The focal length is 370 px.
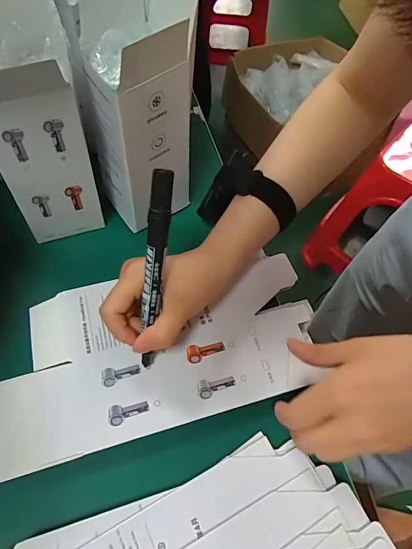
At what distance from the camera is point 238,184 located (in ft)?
1.115

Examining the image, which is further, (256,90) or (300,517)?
(256,90)

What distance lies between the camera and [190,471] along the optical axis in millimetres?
289

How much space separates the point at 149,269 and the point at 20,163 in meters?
0.139

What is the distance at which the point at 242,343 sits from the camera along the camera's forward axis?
1.078 feet

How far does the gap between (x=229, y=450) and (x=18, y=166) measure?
278 mm

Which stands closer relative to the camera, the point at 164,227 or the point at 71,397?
the point at 164,227

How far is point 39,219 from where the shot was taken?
345mm

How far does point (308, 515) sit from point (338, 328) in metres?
0.453

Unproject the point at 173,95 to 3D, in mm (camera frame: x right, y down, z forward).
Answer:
(-26, -143, 291)

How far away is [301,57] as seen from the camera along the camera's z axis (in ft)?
4.535

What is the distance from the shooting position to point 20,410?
0.287 m

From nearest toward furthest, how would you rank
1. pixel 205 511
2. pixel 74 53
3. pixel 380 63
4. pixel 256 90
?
1. pixel 205 511
2. pixel 380 63
3. pixel 74 53
4. pixel 256 90

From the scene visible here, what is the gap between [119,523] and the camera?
0.250m

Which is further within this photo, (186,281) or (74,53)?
(74,53)

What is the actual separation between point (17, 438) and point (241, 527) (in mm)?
171

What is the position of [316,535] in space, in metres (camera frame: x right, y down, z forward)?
(0.071, 0.168, 0.254)

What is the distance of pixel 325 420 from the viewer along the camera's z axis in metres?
0.245

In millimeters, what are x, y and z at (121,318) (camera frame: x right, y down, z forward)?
(-63, 32, 275)

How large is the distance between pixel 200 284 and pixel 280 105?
1.123 meters

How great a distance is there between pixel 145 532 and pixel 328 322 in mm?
522

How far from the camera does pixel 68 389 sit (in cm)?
29.6

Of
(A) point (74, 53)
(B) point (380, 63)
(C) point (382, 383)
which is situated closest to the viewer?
(C) point (382, 383)
